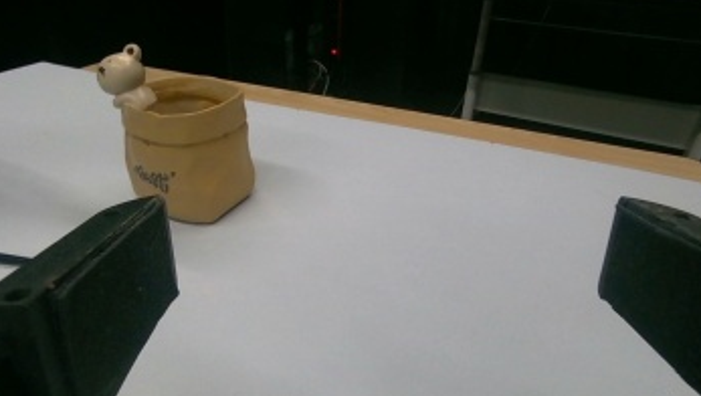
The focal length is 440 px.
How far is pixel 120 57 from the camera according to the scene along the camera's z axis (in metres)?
0.256

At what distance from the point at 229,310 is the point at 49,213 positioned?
0.169m

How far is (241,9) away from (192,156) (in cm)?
131.1

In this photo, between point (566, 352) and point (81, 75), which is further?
point (81, 75)

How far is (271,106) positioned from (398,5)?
4.273 feet

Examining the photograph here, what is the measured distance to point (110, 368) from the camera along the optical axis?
0.219ft

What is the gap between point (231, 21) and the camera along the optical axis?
1.407 metres

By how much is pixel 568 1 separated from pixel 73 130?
982 mm

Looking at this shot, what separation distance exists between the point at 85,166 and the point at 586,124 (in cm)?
158.5

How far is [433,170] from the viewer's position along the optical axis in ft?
1.150

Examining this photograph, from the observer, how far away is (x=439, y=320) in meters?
0.221

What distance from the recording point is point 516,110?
162.5 centimetres

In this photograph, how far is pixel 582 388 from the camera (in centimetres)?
18.8

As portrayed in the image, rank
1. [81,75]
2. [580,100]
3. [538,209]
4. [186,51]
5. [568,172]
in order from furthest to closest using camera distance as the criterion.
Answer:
[186,51] > [580,100] > [81,75] > [568,172] > [538,209]

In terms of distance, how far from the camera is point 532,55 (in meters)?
1.527

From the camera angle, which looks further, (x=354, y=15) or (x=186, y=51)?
(x=354, y=15)

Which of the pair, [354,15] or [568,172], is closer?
[568,172]

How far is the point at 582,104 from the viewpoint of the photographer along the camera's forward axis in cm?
150.8

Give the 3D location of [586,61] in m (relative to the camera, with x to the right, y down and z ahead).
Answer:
(0.787, -0.454, 1.455)

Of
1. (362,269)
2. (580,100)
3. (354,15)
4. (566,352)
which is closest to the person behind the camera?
(566,352)

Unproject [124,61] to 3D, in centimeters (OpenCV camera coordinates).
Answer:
(-13.2, -8.0, 25.5)

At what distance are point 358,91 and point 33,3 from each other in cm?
114.6

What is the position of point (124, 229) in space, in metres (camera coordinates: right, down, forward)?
(-0.037, 0.005, 0.072)
